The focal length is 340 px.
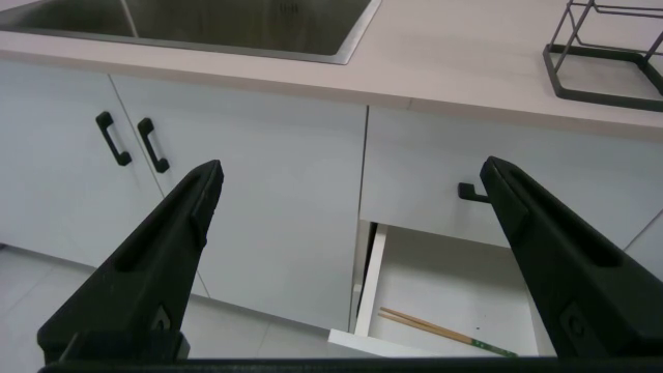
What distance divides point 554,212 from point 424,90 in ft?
1.099

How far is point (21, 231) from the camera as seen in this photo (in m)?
0.976

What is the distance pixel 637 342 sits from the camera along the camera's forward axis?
6.4 cm

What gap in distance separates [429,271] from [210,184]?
653 mm

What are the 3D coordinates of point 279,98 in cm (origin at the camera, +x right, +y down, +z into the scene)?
(-6.8, -12.5, 45.1)

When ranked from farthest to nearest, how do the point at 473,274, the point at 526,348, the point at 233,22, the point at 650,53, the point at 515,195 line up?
the point at 233,22 → the point at 473,274 → the point at 526,348 → the point at 650,53 → the point at 515,195

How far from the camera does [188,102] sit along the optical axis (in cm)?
49.7

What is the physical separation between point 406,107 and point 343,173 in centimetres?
15.2

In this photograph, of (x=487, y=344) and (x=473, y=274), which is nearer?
(x=487, y=344)

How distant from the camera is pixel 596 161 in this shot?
0.402 metres

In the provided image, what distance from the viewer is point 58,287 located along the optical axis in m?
1.056

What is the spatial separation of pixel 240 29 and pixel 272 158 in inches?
20.02

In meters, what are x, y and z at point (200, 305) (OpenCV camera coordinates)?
(-0.378, 0.329, 0.980)

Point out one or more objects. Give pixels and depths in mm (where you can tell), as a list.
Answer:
- open drawer (445,290): 669 mm
- grey wire rack (607,62)

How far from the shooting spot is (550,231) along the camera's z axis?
9.2 cm

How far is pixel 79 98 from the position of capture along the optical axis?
0.555m

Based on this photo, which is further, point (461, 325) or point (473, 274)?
point (473, 274)

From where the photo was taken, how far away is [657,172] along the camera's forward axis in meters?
0.393
